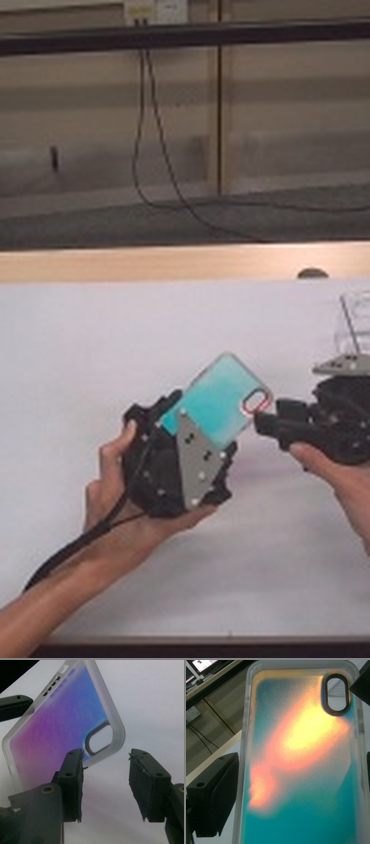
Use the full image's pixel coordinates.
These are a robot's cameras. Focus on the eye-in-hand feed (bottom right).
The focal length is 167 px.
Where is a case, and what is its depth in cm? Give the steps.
Pixel: (301, 755)
Endpoints: (240, 752), (364, 752)
Apparent size = 364 - 240 = 124 px
Physical size ~ 6.8 cm
Distance from the camera = focal length * physical size / apparent size = 167 * 6.8 / 124 = 9.2 cm
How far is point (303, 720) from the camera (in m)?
0.099
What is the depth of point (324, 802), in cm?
8.7
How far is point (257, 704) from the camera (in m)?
0.101
